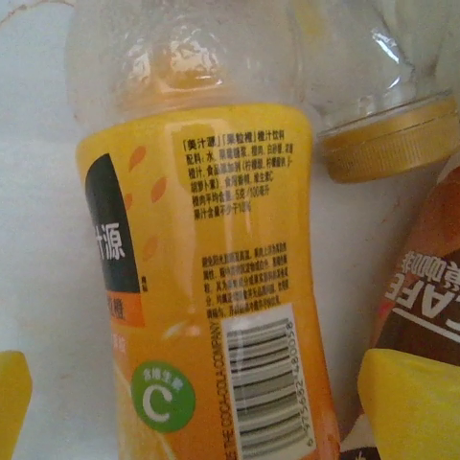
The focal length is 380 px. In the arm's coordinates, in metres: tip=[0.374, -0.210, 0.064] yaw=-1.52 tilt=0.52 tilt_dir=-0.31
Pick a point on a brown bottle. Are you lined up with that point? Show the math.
Brown bottle: at (448, 277)
Where the gripper would land: (194, 369)
Gap right in the image ≈ 0.076 m
Gap up in the image ≈ 0.021 m
Image right, in the arm's axes = (cos(yaw), sin(yaw)) = (cos(-1.52), sin(-1.52)) = (0.051, -0.999)
Image up, in the arm's axes = (-sin(yaw), cos(yaw)) = (0.999, 0.051)
Move = gap right · image right + gap up · image up = 0.076 · (0.051, -0.999) + 0.021 · (0.999, 0.051) = (0.025, -0.075) m
New position = tip + move = (0.374, -0.210) + (0.025, -0.075) = (0.399, -0.285) m
Length of the move = √(0.025² + (-0.075)²) = 0.079 m
Lined up (within 0.02 m)? 0.079 ≥ 0.02, so no
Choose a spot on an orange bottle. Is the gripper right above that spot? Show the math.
Orange bottle: at (207, 288)
Where the gripper would land: (194, 369)
Gap right in the image ≈ 0.000 m
Gap up in the image ≈ 0.022 m
Image right, in the arm's axes = (cos(yaw), sin(yaw)) = (cos(-1.52), sin(-1.52)) = (0.051, -0.999)
Image up, in the arm's axes = (-sin(yaw), cos(yaw)) = (0.999, 0.051)
Move = gap right · image right + gap up · image up = 0.000 · (0.051, -0.999) + 0.022 · (0.999, 0.051) = (0.022, 0.001) m
New position = tip + move = (0.374, -0.210) + (0.022, 0.001) = (0.396, -0.209) m
Length of the move = √(0.022² + 0.001²) = 0.022 m
Lined up (within 0.02 m)? 0.022 ≥ 0.02, so no
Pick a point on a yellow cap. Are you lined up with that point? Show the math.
Yellow cap: at (389, 144)
Where the gripper would land: (194, 369)
Gap right in the image ≈ 0.061 m
Gap up in the image ≈ 0.060 m
Image right, in the arm's axes = (cos(yaw), sin(yaw)) = (cos(-1.52), sin(-1.52)) = (0.051, -0.999)
Image up, in the arm's axes = (-sin(yaw), cos(yaw)) = (0.999, 0.051)
Move = gap right · image right + gap up · image up = 0.061 · (0.051, -0.999) + 0.060 · (0.999, 0.051) = (0.063, -0.058) m
New position = tip + move = (0.374, -0.210) + (0.063, -0.058) = (0.437, -0.268) m
Length of the move = √(0.063² + (-0.058)²) = 0.086 m
Lined up (within 0.02 m)? 0.086 ≥ 0.02, so no
